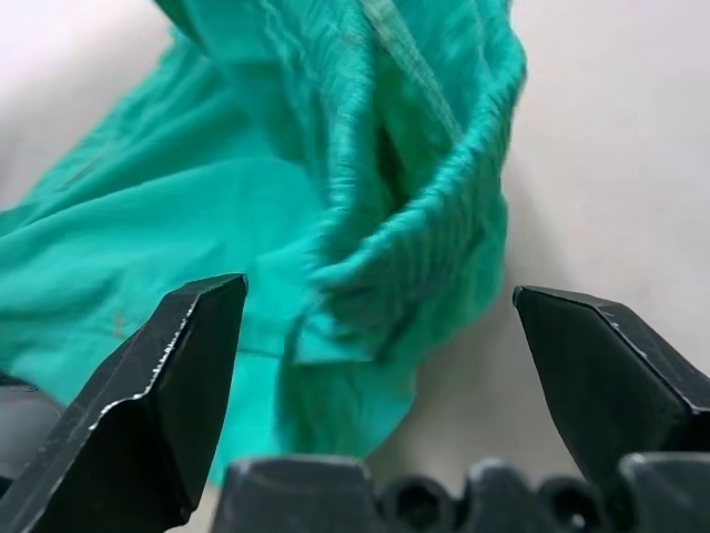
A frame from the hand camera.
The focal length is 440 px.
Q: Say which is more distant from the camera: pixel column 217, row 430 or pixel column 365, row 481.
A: pixel column 217, row 430
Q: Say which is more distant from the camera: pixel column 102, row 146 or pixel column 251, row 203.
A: pixel column 102, row 146
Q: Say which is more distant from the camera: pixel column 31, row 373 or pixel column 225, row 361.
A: pixel column 31, row 373
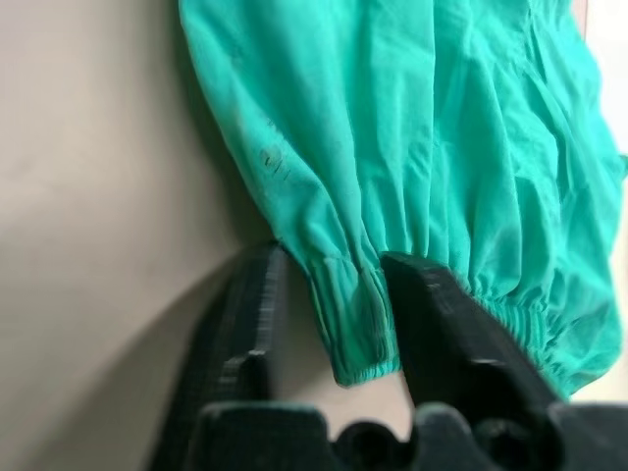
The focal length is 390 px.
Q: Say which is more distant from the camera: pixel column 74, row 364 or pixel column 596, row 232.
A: pixel column 596, row 232
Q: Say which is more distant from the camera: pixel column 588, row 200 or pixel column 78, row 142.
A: pixel column 588, row 200
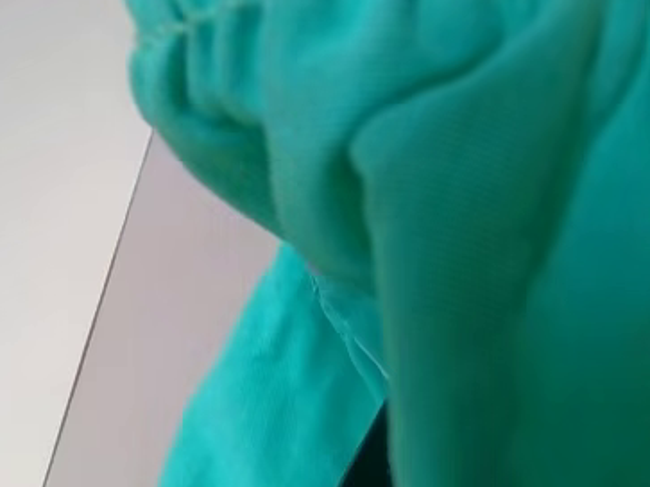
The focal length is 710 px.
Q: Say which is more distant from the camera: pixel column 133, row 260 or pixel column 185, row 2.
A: pixel column 133, row 260
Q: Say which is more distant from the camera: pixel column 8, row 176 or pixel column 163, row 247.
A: pixel column 8, row 176
